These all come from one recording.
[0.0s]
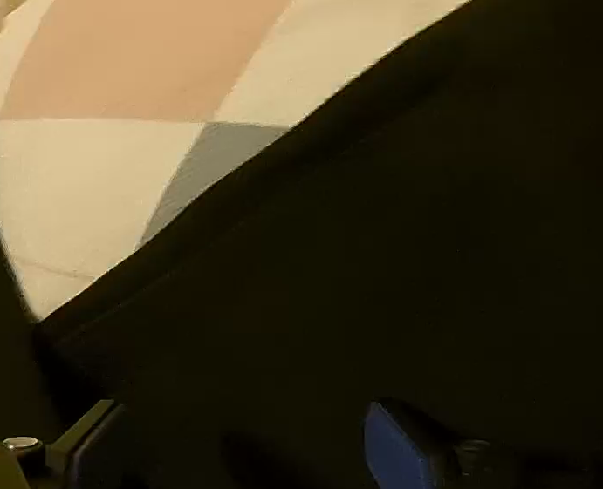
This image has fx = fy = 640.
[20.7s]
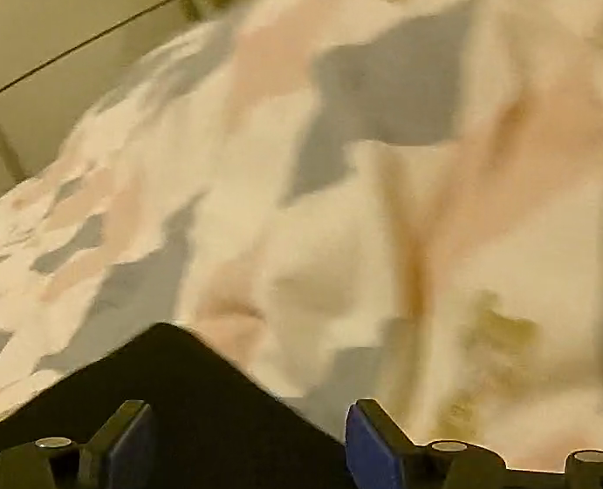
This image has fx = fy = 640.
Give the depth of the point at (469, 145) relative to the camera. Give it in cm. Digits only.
38
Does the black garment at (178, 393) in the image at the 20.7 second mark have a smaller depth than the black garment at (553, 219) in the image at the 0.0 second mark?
No
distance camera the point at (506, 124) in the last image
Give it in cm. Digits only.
37
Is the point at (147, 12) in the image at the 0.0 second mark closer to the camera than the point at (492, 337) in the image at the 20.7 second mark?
Yes
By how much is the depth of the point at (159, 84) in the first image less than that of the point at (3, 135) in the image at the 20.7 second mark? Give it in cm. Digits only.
189
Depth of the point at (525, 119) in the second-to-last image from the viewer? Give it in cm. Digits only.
13
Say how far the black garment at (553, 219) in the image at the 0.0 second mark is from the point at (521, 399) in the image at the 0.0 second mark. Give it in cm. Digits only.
4
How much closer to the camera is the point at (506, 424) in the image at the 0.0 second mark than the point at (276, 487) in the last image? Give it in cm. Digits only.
8
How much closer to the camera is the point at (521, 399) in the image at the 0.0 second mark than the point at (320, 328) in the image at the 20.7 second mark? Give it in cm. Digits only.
22
